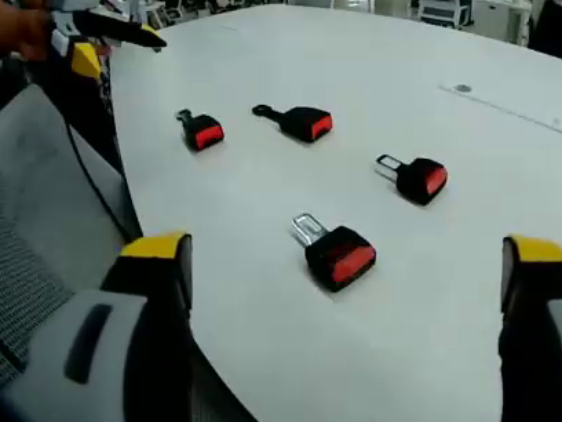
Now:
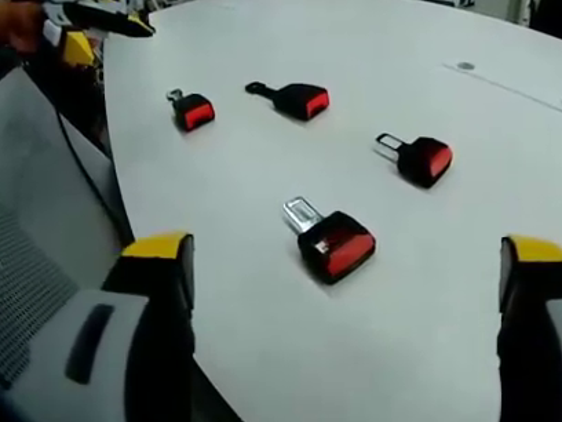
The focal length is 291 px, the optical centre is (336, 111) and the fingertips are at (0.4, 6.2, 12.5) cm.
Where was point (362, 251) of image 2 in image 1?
[364, 262]
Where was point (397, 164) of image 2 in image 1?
[396, 183]
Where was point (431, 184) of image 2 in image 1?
[428, 201]
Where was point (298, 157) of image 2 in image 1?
[302, 178]
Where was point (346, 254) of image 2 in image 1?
[349, 264]
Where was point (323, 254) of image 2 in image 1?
[328, 265]
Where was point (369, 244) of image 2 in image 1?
[371, 255]
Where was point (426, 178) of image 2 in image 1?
[423, 196]
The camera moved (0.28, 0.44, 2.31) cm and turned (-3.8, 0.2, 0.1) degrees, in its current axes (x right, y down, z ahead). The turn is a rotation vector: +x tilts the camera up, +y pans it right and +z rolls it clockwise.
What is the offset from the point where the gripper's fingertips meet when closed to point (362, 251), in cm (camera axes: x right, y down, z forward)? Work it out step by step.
In image 1: (364, 262)
Lens distortion: too large to triangulate
Depth ≈ 20.6 cm
Right of the camera ≈ 2.0 cm
Down from the camera ≈ 10.9 cm
From the fingertips = (right, down, depth) − fingertips = (2.0, 10.9, 20.6) − (0.4, 6.2, 12.5) = (1.6, 4.7, 8.1) cm
Would closing now pinch that exact spot? no
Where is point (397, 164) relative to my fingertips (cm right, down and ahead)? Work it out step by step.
In image 1: (396, 183)
Lens distortion: small
With the camera's turn undone = (396, 183) rotated by (3.8, -0.2, -0.1) degrees = (394, 163)
Parallax in x = 394 − 397 = -3 px, too small to triangulate
Depth ≈ 30.5 cm
Right of the camera ≈ 6.5 cm
Down from the camera ≈ 5.8 cm
From the fingertips = (right, down, depth) − fingertips = (6.5, 5.8, 30.5) − (0.4, 6.2, 12.5) = (6.1, -0.4, 18.0) cm
Would closing now pinch that exact spot? no
